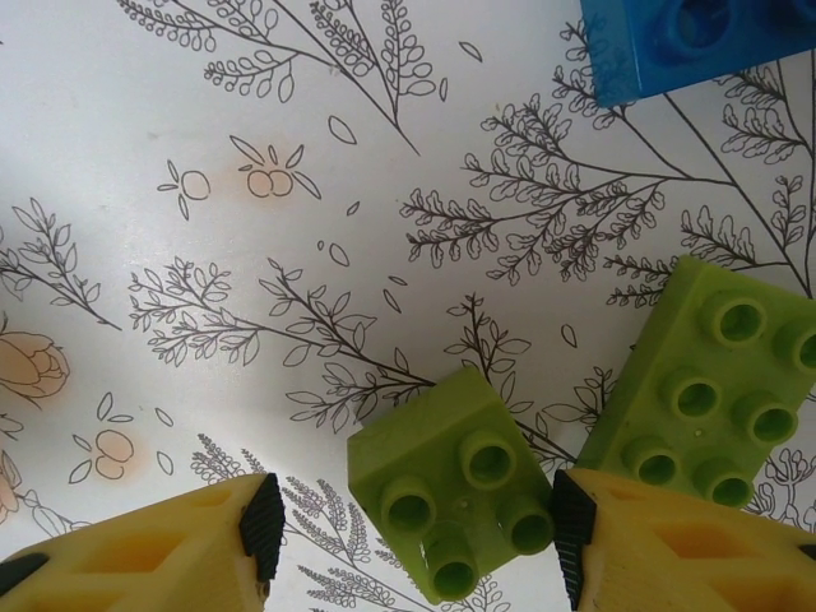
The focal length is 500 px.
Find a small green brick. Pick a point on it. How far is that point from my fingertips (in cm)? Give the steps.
Where the fingertips would meet: at (418, 495), depth ≈ 9.3 cm
Small green brick: at (453, 497), depth ≈ 9.4 cm
Forward = object depth - fingertip depth = 9.4 - 9.3 = 0.1 cm
Right of the fingertips ≈ 0.7 cm
Down from the fingertips ≈ 0.1 cm
Straight-line distance = sqrt(forward^2 + right^2 + down^2) = sqrt(0.1^2 + 0.7^2 + 0.1^2) = 0.7 cm
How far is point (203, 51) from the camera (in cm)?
9.0
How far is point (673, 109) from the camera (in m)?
0.090
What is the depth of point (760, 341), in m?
0.091
